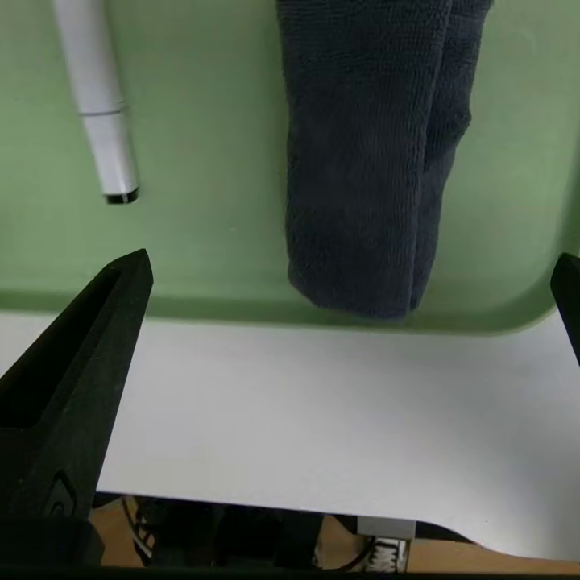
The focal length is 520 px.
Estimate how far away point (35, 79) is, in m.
0.21
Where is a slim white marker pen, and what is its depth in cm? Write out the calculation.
Pixel: (101, 105)
Edge pixels: (76, 104), (121, 95)
Span in the image = √((121 − 76)² + (104 − 95)²) = 46 px
Physical span ≈ 1.6 cm
Depth = focal length × physical span / span in the image = 520 × 1.6 / 46 = 18.1 cm
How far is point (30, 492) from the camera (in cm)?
6.6
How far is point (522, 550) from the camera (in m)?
0.30
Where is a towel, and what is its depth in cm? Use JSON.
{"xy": [381, 55], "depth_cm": 14.0}
